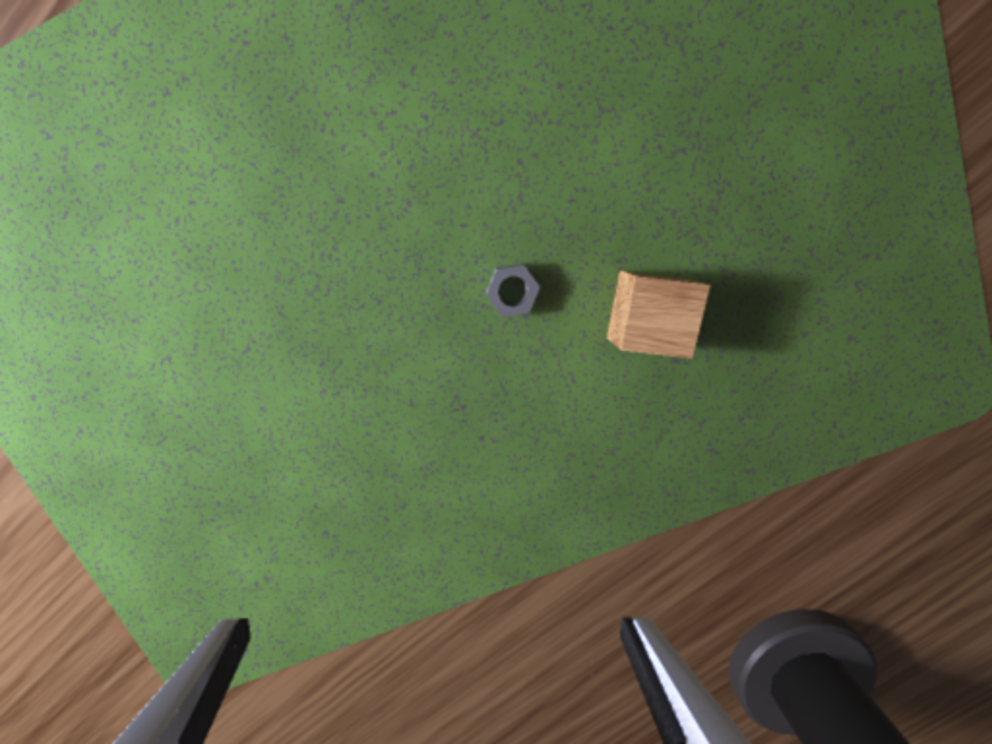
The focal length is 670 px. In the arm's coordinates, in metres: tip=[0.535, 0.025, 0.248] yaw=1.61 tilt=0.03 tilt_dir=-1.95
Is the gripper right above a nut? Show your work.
Nut: pixel (524, 301)
Spot straight below the gripper: (455, 343)
Gap right in the picture ≈ 0.038 m
Gap up in the picture ≈ 0.026 m
Picture right, in the arm's axes = (cos(yaw), sin(yaw)) = (cos(1.61), sin(1.61)) = (-0.039, 0.999)
Picture up, in the arm's axes = (-sin(yaw), cos(yaw)) = (-0.999, -0.039)
Move = gap right × picture right + gap up × picture up = 0.038 × (-0.039, 0.999) + 0.026 × (-0.999, -0.039) = (-0.027, 0.037) m
New position = tip + move = (0.535, 0.025) + (-0.027, 0.037) = (0.508, 0.062) m
Length of the move = √((-0.027)² + 0.037²) = 0.046 m
Lined up (within 0.02 m)? 0.046 ≥ 0.02, so no
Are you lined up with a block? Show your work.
Block: pixel (657, 314)
Spot straight below the gripper: (455, 343)
Gap right in the picture ≈ 0.105 m
Gap up in the picture ≈ 0.022 m
Picture right, in the arm's axes = (cos(yaw), sin(yaw)) = (cos(1.61), sin(1.61)) = (-0.039, 0.999)
Picture up, in the arm's axes = (-sin(yaw), cos(yaw)) = (-0.999, -0.039)
Move = gap right × picture right + gap up × picture up = 0.105 × (-0.039, 0.999) + 0.022 × (-0.999, -0.039) = (-0.026, 0.104) m
New position = tip + move = (0.535, 0.025) + (-0.026, 0.104) = (0.509, 0.129) m
Length of the move = √((-0.026)² + 0.104²) = 0.107 m
Lined up (within 0.02 m)? 0.107 ≥ 0.02, so no
